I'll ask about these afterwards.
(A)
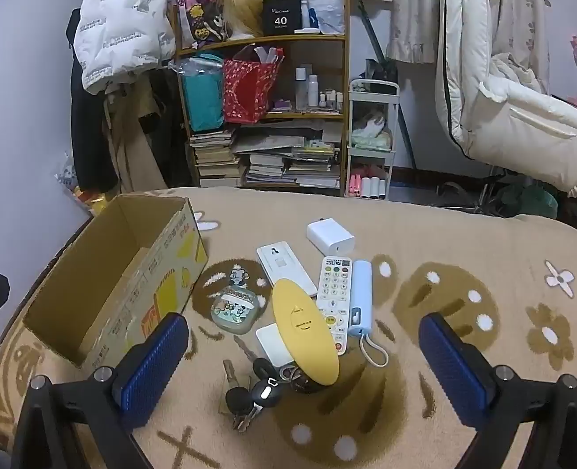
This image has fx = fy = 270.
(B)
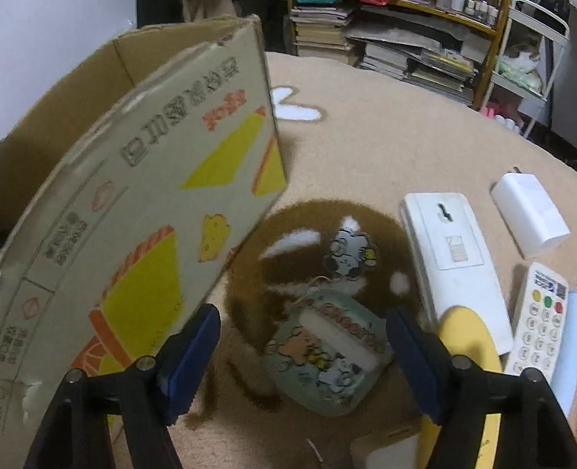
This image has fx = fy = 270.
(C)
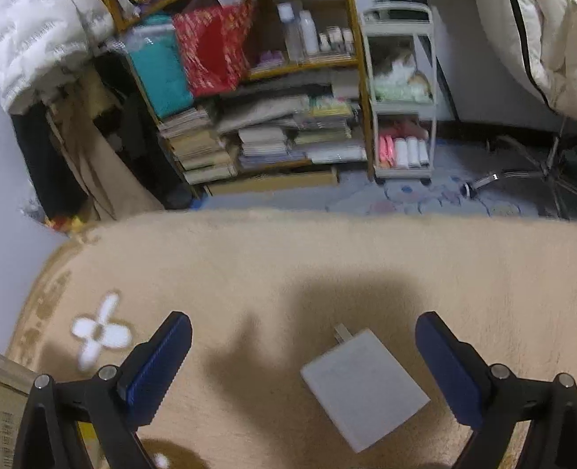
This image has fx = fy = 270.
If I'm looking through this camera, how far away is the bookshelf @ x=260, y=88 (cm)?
73.8
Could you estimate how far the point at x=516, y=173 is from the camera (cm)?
61.4
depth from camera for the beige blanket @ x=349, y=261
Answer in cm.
21.2
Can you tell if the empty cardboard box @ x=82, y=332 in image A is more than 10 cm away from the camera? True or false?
true
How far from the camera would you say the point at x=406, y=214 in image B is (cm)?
15.4
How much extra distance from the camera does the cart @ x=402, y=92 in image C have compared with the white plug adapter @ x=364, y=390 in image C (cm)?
50.1
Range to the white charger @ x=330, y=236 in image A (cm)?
40.3
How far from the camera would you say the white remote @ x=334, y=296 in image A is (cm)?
32.8
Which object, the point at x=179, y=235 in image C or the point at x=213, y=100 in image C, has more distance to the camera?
point at x=213, y=100 in image C
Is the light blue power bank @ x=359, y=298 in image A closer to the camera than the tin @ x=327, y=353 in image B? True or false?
false
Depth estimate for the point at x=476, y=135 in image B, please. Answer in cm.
20.6
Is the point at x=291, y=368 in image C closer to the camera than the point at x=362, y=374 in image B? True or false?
false
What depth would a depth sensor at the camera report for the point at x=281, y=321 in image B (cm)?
14.0
